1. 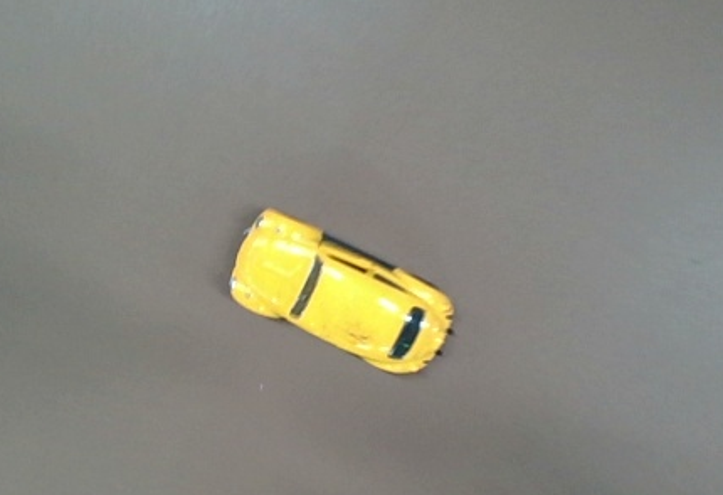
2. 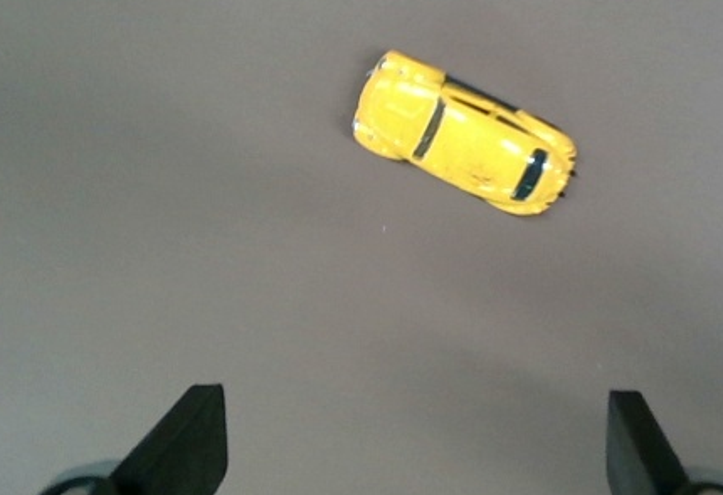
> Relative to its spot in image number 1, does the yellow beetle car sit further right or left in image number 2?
right
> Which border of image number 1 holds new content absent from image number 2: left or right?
right
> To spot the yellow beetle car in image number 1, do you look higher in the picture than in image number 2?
no
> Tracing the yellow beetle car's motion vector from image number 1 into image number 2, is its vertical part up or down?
up
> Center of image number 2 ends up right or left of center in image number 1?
left
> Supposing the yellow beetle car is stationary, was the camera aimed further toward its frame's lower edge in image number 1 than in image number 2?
no
